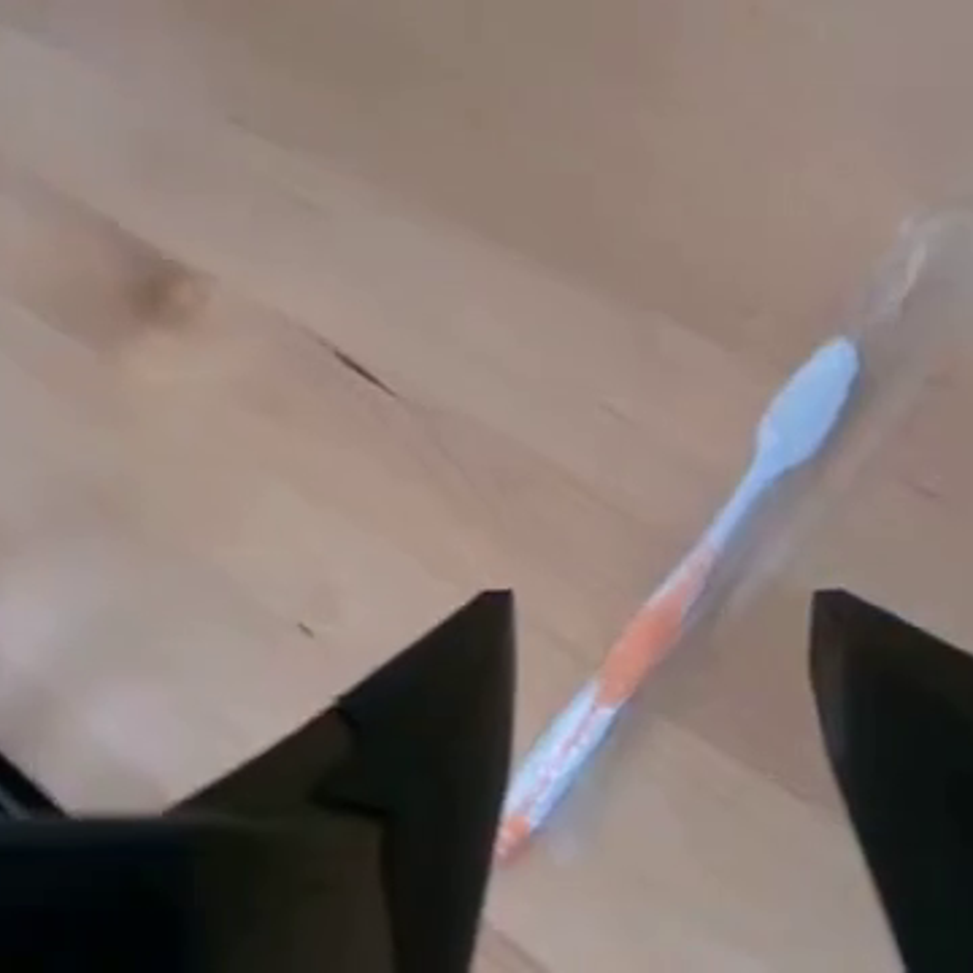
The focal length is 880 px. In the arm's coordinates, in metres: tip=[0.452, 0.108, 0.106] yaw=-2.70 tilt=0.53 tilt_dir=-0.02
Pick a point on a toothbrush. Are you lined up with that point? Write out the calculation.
Toothbrush: at (801, 417)
Where the gripper would land: (852, 506)
Error right in the image ≈ -0.010 m
Error up in the image ≈ 0.021 m
Image right, in the arm's axes = (cos(yaw), sin(yaw)) = (cos(-2.70), sin(-2.70)) = (-0.904, -0.427)
Image up, in the arm's axes = (-sin(yaw), cos(yaw)) = (0.427, -0.904)
Move = error right × image right + error up × image up = -0.010 × (-0.904, -0.427) + 0.021 × (0.427, -0.904) = (0.018, -0.015) m
Target = tip + move = (0.452, 0.108) + (0.018, -0.015) = (0.470, 0.093) m
Distance to move = √(0.018² + (-0.015)²) = 0.023 m
Lined up (within 0.02 m)? 0.023 ≥ 0.02, so no
